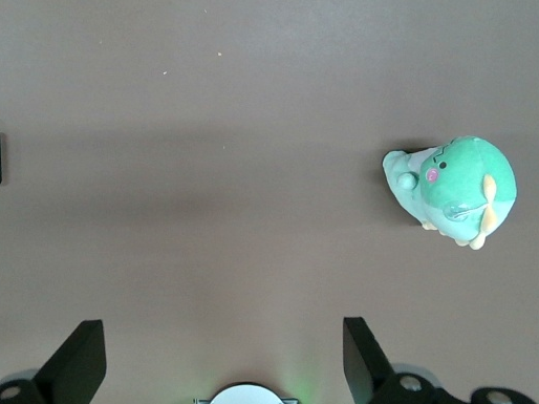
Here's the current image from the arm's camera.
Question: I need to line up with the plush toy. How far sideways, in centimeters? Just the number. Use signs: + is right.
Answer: 24.6

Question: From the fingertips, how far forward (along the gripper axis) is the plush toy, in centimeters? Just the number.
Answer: 29.4

